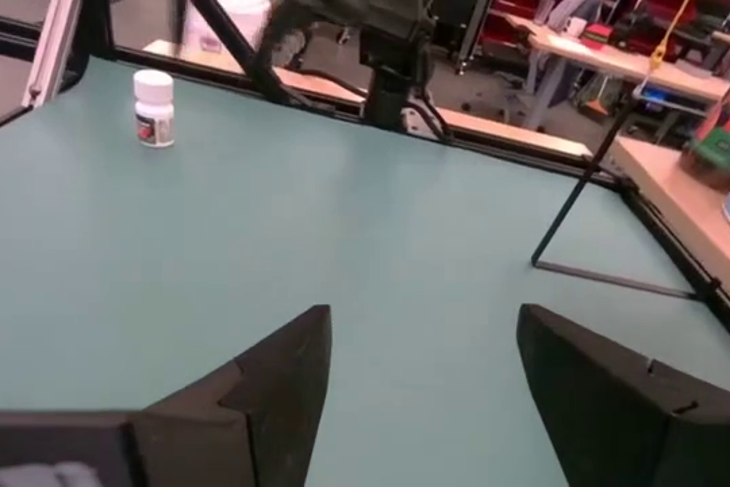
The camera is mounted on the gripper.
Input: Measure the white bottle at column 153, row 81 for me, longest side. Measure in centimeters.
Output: 7.2
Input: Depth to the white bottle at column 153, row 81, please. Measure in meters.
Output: 0.408
